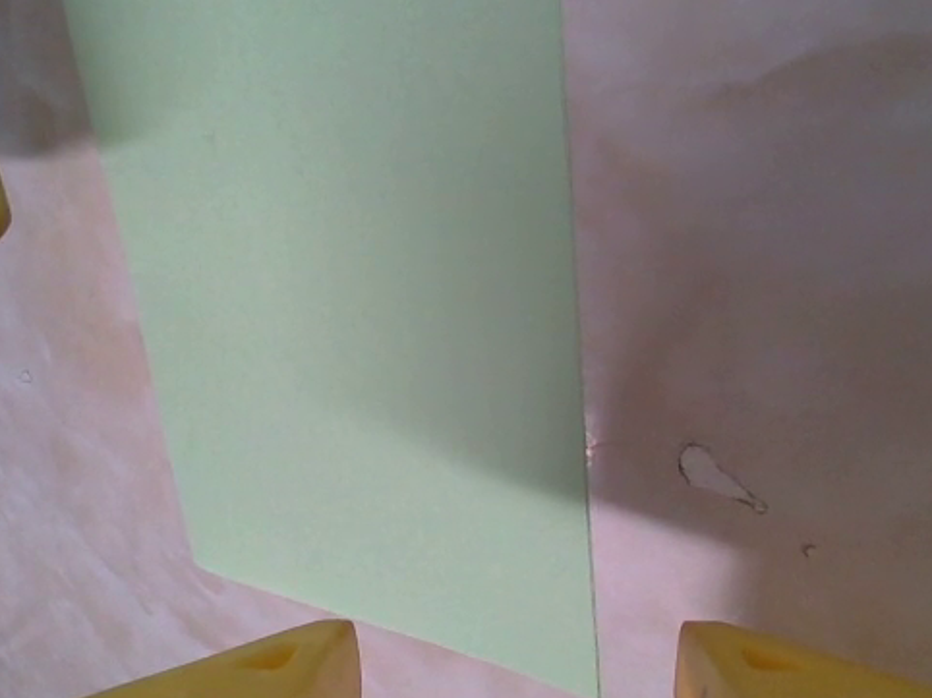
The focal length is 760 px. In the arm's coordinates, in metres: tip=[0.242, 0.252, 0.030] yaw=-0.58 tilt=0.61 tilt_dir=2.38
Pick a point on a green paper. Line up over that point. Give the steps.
Green paper: at (323, 82)
Spot straight below the gripper: (599, 577)
Offset right in the image ~ -0.047 m
Offset up in the image ~ 0.067 m
Image right, in the arm's axes = (cos(yaw), sin(yaw)) = (cos(-0.58), sin(-0.58)) = (0.836, -0.548)
Image up, in the arm's axes = (-sin(yaw), cos(yaw)) = (0.548, 0.836)
Move = offset right * image right + offset up * image up = -0.047 * (0.836, -0.548) + 0.067 * (0.548, 0.836) = (-0.003, 0.082) m
New position = tip + move = (0.242, 0.252) + (-0.003, 0.082) = (0.239, 0.334) m
Length of the move = sqrt((-0.003)**2 + 0.082**2) = 0.082 m
Lined up to begin with (within 0.02 m)? 0.082 >= 0.02, so no
